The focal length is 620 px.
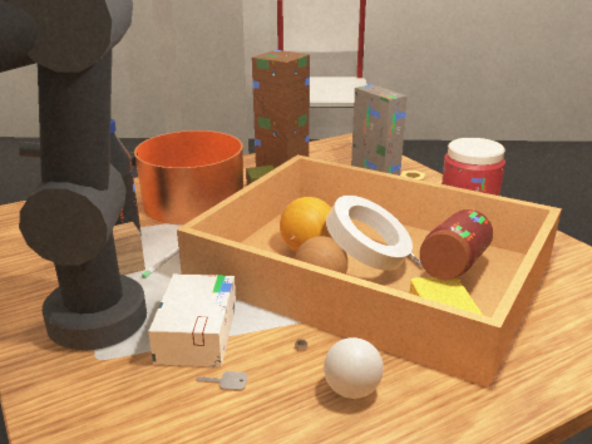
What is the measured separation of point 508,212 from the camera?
2.786ft

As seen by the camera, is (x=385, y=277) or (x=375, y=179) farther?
(x=375, y=179)

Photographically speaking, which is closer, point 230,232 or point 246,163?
point 230,232

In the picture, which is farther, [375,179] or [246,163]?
[246,163]

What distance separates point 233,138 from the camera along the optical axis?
102.2 centimetres

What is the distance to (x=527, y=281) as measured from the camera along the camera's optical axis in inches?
27.15

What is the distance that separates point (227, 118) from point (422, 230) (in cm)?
156.0

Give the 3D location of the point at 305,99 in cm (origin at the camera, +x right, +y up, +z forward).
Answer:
(1.6, 20.5, 104.8)

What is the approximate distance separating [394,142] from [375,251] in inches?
11.92

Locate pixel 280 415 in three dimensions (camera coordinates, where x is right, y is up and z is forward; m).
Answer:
(-0.015, -0.187, 0.591)

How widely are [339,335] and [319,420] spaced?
135mm

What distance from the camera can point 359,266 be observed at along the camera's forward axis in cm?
83.3

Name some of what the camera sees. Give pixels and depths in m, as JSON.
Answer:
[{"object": "key", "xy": [228, 380], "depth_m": 0.631}, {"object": "ball", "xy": [353, 368], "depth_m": 0.581}, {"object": "pot", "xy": [182, 185], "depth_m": 0.916}]

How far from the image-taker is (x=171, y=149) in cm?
105.3

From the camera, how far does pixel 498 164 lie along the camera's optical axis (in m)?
0.888

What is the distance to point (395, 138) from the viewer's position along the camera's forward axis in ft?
3.261

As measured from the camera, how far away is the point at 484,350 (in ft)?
2.006

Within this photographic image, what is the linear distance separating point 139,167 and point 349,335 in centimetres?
44.0
